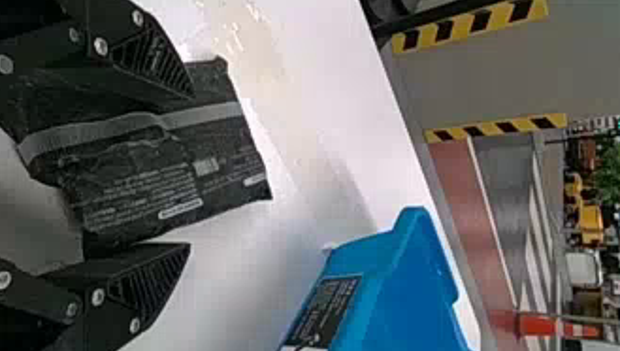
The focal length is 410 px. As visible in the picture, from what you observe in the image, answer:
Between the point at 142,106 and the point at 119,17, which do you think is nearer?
the point at 119,17

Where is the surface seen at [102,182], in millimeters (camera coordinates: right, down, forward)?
(-91, 3, 181)

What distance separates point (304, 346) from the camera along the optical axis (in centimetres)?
24.6

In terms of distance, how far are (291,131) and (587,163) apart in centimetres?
938.8

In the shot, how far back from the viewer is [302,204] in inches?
12.04

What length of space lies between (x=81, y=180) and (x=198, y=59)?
10.3cm

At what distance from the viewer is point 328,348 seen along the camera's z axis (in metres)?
0.231

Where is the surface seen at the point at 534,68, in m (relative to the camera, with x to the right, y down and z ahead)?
(1.154, -0.549, 2.041)

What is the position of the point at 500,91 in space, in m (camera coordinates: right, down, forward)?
(1.043, -0.461, 2.185)

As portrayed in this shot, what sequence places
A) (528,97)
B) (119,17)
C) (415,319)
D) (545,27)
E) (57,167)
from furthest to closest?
(528,97) > (545,27) > (415,319) > (57,167) > (119,17)

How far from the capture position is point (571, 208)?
755.5 centimetres

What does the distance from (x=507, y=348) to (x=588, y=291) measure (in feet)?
12.714

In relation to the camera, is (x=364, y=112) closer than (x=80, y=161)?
No

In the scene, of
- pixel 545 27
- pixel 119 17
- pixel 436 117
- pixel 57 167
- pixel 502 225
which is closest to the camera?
pixel 119 17

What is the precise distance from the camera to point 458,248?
2.907m

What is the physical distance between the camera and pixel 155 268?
14.7cm

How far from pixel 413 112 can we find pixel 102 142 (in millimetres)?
2416

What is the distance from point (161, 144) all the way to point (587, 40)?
2.249 m

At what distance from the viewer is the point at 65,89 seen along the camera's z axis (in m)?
0.175

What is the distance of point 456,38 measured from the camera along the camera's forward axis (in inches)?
83.09

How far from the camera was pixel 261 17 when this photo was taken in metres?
0.289

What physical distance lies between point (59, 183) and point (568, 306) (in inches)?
308.38

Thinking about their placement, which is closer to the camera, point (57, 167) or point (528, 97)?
point (57, 167)
